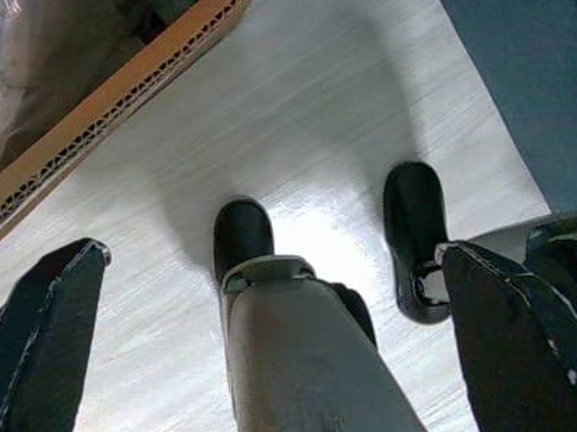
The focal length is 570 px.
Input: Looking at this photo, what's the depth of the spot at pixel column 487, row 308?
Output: ~9.9 cm
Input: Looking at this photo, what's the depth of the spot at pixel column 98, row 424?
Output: ~66.0 cm
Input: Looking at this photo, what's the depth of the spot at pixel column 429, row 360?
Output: ~71.1 cm
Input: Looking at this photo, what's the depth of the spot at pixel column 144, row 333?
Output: ~65.2 cm
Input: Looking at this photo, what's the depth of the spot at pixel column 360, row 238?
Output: ~67.8 cm
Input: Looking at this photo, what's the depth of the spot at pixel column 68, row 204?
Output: ~61.7 cm
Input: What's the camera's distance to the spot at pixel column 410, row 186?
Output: ~66.1 cm
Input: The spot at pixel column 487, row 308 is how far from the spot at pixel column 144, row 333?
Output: ~60.2 cm
